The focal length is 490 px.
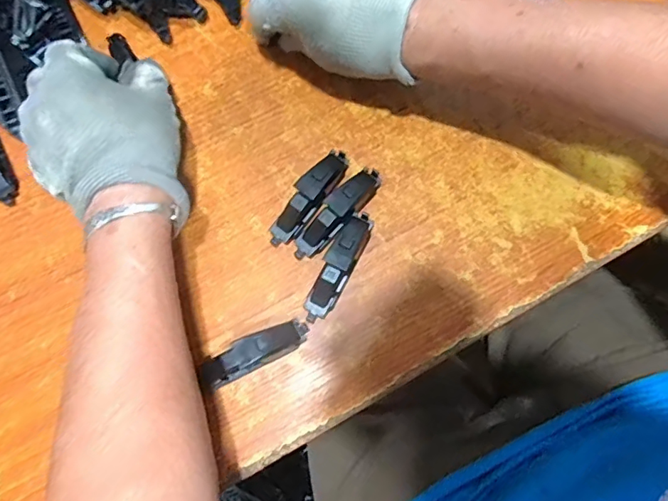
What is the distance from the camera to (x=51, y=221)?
36.6 centimetres

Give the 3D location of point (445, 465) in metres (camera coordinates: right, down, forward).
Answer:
(0.092, 0.177, 0.394)

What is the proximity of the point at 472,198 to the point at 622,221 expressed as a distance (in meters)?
0.109

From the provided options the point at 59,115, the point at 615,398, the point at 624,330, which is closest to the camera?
the point at 59,115

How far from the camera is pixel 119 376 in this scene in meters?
0.243

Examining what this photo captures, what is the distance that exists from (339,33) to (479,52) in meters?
0.088

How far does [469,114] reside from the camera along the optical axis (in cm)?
36.9

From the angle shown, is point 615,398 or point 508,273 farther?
point 615,398

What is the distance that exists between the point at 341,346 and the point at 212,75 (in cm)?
23.4

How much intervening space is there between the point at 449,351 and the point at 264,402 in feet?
0.416

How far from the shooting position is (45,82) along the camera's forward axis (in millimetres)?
307

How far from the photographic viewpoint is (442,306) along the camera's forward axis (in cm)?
33.1

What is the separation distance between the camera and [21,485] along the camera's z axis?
1.041 feet

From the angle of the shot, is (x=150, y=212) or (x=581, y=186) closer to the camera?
(x=150, y=212)

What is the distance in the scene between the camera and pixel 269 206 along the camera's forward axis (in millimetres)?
359

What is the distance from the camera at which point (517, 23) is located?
10.82 inches

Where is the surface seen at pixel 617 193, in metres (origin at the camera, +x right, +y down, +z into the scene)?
(0.209, -0.042, 0.346)

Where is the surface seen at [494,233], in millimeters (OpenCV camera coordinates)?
(116, -12, 343)

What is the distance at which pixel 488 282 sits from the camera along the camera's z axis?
0.334 meters

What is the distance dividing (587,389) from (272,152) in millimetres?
350

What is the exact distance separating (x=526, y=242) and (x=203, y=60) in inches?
11.28

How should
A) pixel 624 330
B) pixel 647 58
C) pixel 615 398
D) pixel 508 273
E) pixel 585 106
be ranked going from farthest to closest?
pixel 624 330
pixel 615 398
pixel 508 273
pixel 585 106
pixel 647 58

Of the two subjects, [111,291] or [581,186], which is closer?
[111,291]
